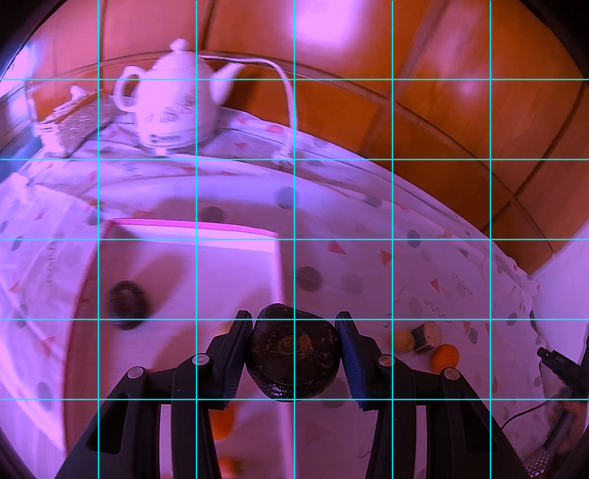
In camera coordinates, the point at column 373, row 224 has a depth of 0.318 meters.
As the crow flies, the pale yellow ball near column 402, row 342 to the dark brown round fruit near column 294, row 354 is 0.171 meters.
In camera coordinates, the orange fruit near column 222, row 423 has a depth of 0.112 meters.
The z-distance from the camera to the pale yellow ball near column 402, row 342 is 0.207 meters.
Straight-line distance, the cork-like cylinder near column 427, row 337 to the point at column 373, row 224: 0.179 meters.
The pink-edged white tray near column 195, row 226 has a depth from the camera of 0.203 meters.
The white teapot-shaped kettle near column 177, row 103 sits 0.238 meters from the camera.
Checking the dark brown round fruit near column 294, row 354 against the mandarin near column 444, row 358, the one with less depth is the dark brown round fruit.
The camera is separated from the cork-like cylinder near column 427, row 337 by 0.210 meters.
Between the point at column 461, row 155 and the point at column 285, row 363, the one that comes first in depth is the point at column 285, row 363.
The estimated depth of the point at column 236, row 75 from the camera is 0.264 meters.
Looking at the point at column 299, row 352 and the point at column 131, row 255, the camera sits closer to the point at column 299, row 352.
